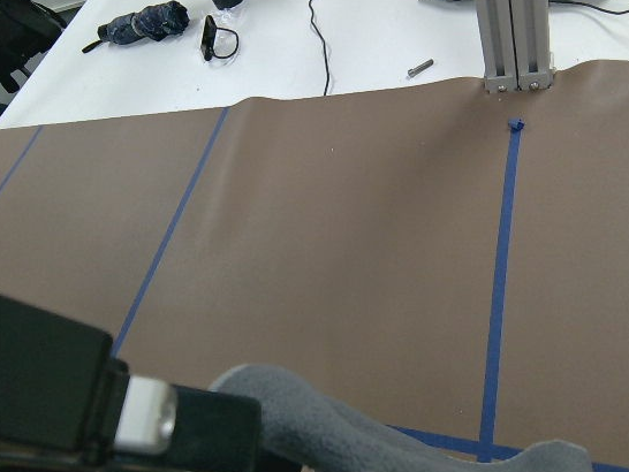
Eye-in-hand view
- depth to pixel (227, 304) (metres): 0.57
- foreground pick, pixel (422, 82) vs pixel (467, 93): pixel (467, 93)
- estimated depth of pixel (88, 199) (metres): 0.77
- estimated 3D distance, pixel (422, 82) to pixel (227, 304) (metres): 0.46
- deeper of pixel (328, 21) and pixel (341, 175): pixel (328, 21)
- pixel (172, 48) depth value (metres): 1.14
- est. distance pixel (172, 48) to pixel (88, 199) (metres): 0.51
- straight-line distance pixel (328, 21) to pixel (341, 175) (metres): 0.49
